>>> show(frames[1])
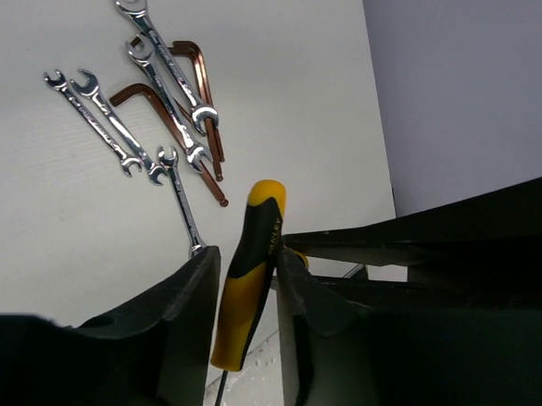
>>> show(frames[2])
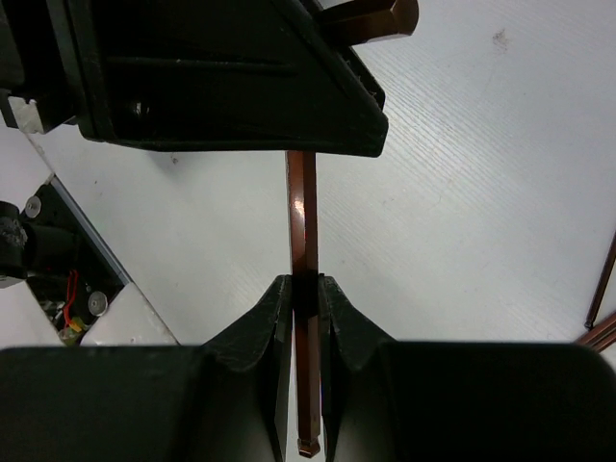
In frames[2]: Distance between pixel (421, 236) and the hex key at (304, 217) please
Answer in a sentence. It's about 23.5cm.
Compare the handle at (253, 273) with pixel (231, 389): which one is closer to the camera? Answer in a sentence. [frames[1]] The handle at (253, 273) is closest.
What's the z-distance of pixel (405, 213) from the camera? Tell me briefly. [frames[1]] About 80.0cm.
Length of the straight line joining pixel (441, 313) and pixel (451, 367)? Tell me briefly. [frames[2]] 31.9cm or so.
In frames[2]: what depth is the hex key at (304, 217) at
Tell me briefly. Roughly 13.0cm.
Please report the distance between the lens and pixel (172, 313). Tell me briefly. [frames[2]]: Looks like 42.0cm.
